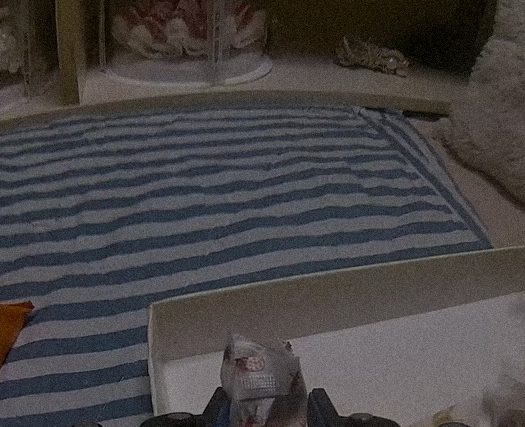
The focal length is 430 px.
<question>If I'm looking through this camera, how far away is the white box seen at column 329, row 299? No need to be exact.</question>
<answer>223 millimeters.</answer>
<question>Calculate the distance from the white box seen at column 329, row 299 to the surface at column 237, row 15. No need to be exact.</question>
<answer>340 millimeters.</answer>
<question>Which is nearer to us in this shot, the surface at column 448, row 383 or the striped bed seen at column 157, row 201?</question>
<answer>The surface at column 448, row 383.</answer>
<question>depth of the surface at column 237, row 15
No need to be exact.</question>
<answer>428 millimeters.</answer>
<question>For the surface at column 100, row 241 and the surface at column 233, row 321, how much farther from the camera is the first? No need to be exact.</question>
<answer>54 millimeters.</answer>
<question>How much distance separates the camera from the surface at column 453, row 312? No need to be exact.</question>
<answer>262 millimeters.</answer>
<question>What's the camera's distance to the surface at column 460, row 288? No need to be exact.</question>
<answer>256 millimeters.</answer>
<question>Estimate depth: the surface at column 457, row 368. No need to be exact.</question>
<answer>230 millimeters.</answer>
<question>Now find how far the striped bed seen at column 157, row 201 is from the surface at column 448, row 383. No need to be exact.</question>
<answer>225 millimeters.</answer>
